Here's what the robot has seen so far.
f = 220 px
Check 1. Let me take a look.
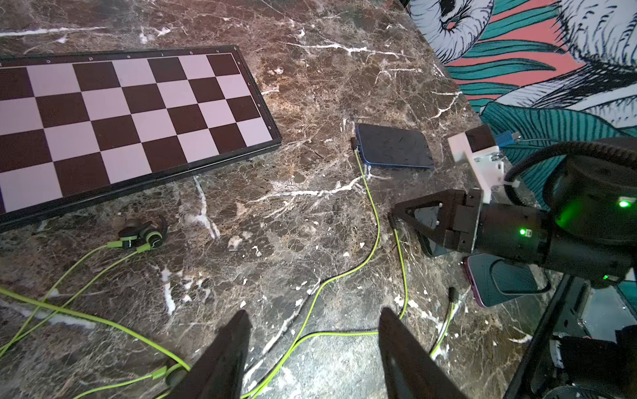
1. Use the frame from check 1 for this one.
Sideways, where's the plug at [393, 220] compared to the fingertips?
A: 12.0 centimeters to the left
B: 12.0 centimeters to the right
B
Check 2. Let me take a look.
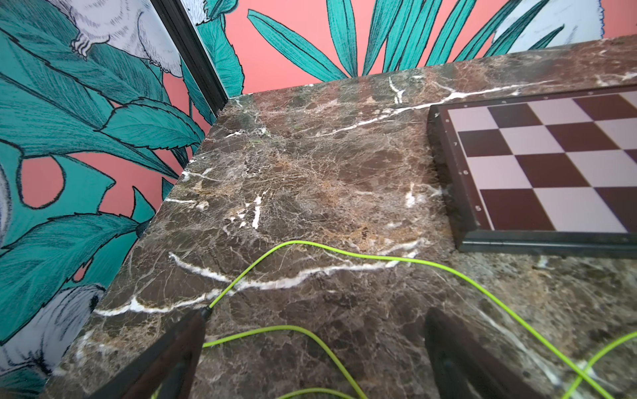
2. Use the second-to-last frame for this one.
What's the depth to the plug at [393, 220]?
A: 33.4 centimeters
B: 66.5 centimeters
A
